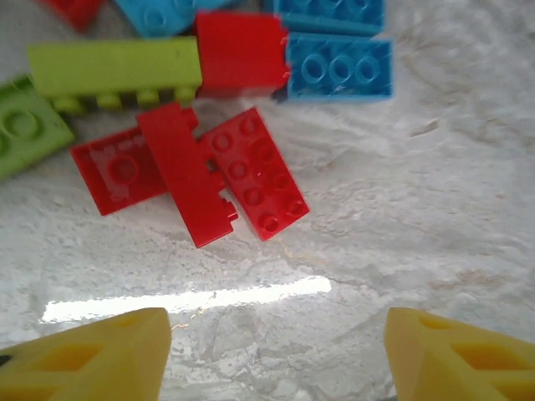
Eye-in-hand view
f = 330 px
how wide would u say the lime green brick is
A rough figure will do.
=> 26 mm
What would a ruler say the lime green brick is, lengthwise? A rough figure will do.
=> 63 mm
